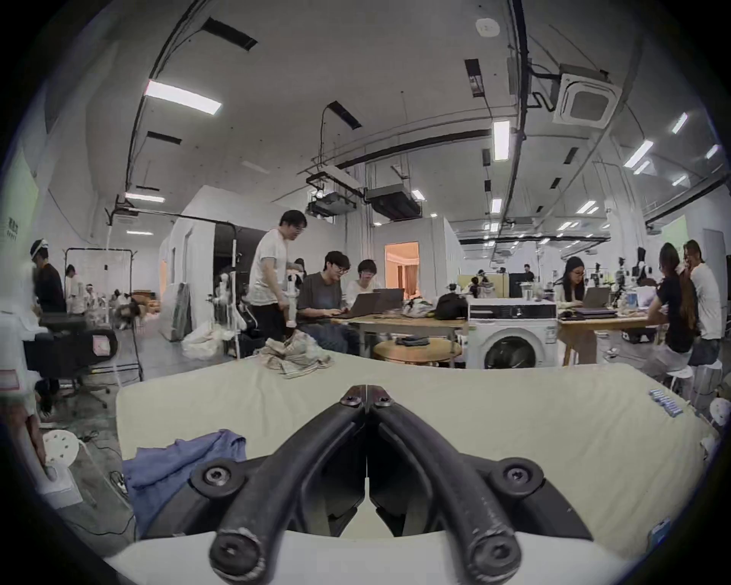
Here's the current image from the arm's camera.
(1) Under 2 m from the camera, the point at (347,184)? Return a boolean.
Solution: false
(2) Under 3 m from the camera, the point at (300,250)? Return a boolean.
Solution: false
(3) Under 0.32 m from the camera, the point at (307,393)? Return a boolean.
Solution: false
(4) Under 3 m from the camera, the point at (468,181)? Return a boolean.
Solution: false
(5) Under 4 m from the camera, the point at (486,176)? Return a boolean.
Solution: false
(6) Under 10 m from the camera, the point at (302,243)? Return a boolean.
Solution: true
